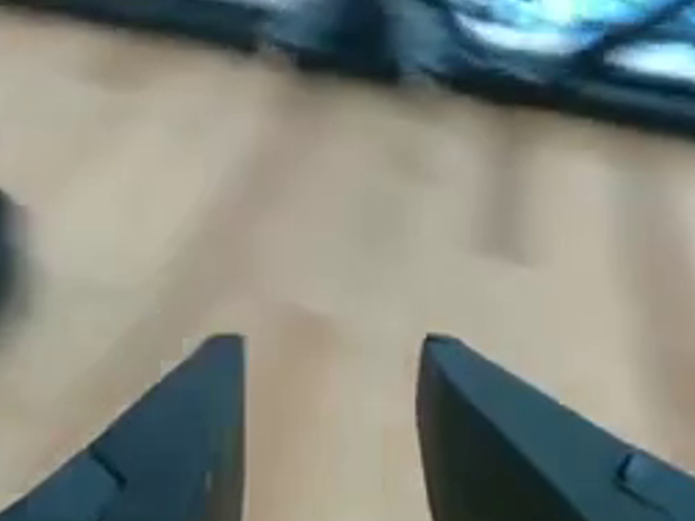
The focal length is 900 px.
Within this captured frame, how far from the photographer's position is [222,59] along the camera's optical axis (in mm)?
658

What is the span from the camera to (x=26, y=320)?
1.222 ft

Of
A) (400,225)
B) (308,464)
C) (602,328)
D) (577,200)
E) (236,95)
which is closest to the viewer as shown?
(308,464)

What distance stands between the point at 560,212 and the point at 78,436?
0.312 meters

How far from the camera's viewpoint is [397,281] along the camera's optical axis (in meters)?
0.442

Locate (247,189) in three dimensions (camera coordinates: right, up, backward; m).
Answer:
(-0.056, 0.039, -0.495)

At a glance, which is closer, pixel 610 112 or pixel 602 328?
pixel 602 328

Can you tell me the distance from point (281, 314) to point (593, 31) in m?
0.357

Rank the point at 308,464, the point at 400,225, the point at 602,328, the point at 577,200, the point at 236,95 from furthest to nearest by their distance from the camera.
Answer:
the point at 236,95 > the point at 577,200 > the point at 400,225 > the point at 602,328 > the point at 308,464

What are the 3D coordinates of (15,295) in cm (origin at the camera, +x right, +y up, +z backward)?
(-14.3, -1.5, -37.4)

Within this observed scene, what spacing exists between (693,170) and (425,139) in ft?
0.574

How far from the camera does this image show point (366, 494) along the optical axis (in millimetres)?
325

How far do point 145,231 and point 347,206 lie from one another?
11.5cm

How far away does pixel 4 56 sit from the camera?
60.6 centimetres

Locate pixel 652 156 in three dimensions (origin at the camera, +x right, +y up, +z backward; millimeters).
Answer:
(200, 70, -615)

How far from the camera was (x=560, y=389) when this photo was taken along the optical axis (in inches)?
15.40

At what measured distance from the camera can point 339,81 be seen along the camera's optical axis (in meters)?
0.652

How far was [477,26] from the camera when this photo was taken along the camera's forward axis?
68.1cm

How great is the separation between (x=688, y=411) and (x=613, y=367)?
0.035 meters

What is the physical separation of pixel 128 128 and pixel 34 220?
0.389ft

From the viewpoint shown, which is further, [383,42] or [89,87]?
[383,42]

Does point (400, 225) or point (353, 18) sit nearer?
point (400, 225)

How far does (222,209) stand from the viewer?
473mm
